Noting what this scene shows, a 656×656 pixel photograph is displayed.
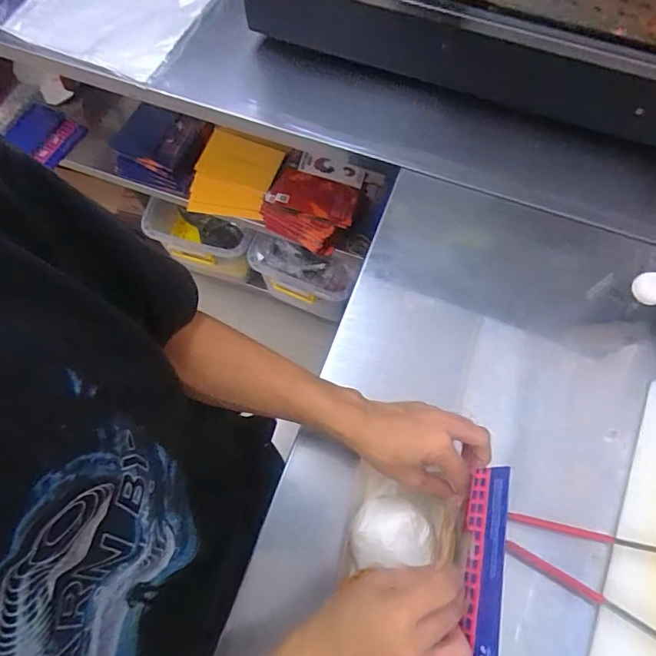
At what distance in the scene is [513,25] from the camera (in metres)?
0.61

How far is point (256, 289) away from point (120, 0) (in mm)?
720

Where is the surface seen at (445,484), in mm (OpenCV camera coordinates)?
(115, 153, 481)

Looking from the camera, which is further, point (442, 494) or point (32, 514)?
point (442, 494)

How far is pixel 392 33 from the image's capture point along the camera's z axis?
0.69 meters

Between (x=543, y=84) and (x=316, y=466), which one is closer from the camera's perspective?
(x=543, y=84)

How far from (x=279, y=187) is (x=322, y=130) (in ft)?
0.57

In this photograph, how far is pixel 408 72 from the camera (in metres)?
0.73

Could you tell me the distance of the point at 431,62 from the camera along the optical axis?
0.70 metres

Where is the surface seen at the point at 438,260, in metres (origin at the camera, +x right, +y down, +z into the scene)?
(0.147, -0.090, 0.652)

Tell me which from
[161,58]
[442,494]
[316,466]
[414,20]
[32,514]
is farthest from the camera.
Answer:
[316,466]

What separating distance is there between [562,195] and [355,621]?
698 mm

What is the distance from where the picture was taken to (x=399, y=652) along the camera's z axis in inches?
13.34

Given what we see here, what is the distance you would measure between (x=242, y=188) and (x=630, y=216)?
0.73 m

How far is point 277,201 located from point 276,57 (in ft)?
0.89

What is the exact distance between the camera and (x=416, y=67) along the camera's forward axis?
72.0cm

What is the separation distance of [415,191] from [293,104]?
0.32 meters

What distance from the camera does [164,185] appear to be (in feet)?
3.53

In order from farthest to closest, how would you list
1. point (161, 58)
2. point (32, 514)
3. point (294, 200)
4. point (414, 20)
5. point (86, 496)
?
point (294, 200) > point (161, 58) > point (414, 20) > point (86, 496) > point (32, 514)

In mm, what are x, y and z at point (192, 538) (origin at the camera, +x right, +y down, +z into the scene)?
(-109, 169, 395)

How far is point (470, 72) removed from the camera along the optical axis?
2.274 feet

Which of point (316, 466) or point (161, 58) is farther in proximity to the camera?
point (316, 466)

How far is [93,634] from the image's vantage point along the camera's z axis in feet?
0.98
